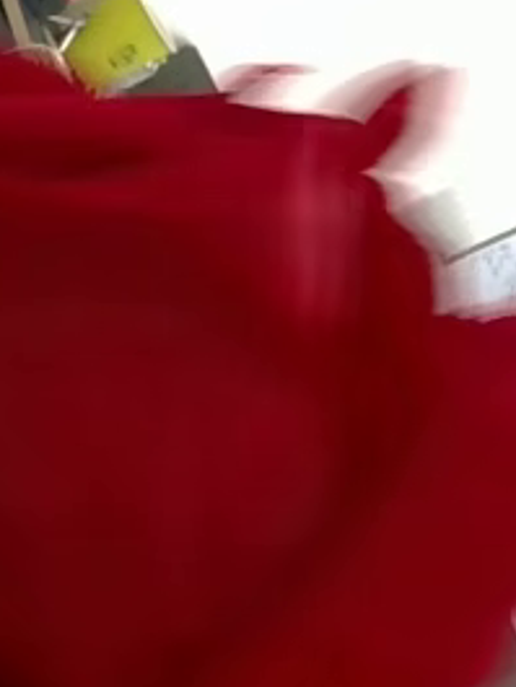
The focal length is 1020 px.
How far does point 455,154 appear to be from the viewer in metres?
3.301

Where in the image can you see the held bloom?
(76, 514)

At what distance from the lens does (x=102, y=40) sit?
2.273m

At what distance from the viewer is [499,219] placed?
12.404ft

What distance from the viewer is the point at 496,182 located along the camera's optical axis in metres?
3.536

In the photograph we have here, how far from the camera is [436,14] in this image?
264.1 cm

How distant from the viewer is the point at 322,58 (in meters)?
2.683

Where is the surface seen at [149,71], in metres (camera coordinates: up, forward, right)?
(0.647, 2.358, -0.258)

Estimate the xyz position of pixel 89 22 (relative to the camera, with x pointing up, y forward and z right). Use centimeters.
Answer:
(73.7, 225.3, -38.5)

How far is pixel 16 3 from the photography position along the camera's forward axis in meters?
2.073

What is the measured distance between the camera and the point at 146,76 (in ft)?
7.762
